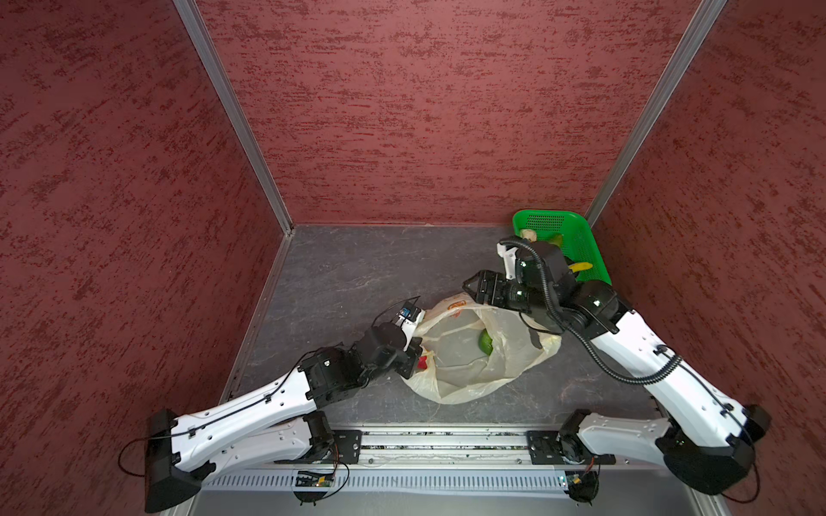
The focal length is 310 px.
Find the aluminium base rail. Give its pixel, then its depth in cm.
(490, 447), 76.6 cm
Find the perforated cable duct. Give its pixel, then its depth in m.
(275, 481), 0.712 m
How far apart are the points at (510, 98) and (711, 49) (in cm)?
46.1
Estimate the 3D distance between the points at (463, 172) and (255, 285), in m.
0.803
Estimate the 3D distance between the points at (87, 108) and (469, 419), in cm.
99.1
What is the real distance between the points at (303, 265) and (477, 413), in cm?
74.3
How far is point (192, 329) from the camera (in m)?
0.760
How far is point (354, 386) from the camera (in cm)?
51.1
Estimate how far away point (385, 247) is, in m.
1.179
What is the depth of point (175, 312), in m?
0.711
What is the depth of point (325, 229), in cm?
123.1
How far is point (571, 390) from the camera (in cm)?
85.3
